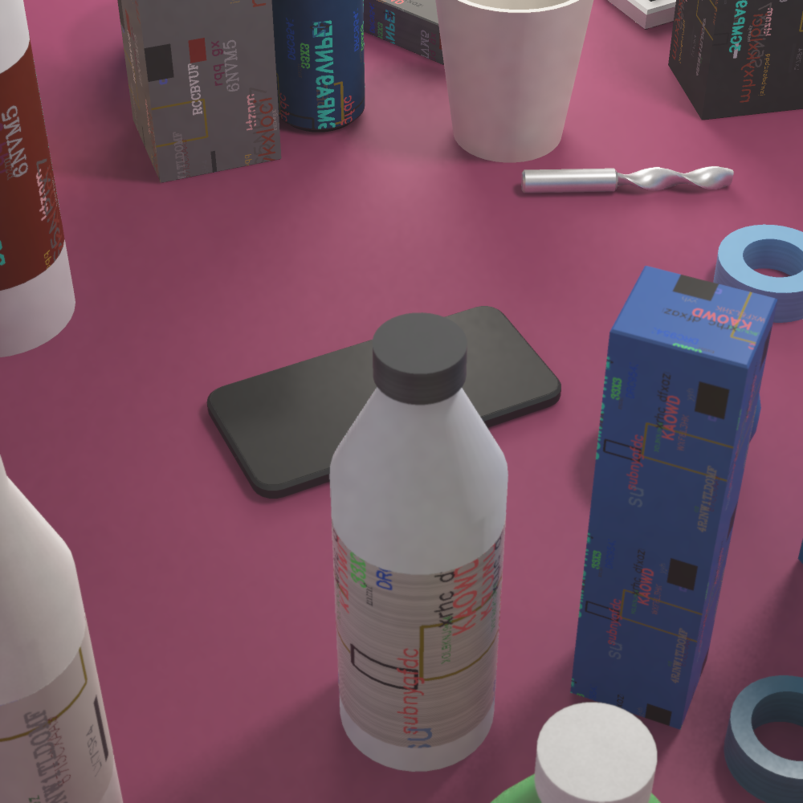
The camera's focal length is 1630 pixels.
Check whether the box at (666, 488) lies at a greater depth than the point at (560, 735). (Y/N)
Y
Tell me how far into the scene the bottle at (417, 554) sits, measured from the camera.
around 21 inches
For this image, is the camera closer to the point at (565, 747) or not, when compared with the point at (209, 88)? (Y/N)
Y
